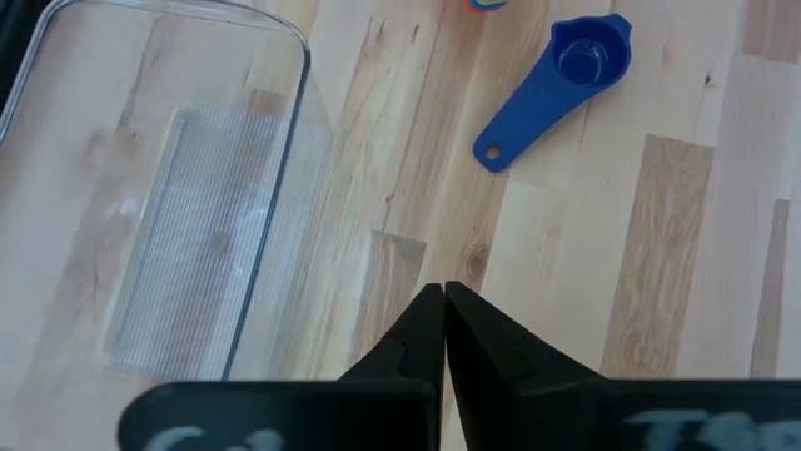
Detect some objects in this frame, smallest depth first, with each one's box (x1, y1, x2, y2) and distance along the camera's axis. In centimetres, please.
1. colorful plastic object: [473, 14, 631, 173]; 28.6 cm
2. clear plastic container: [0, 0, 329, 450]; 31.0 cm

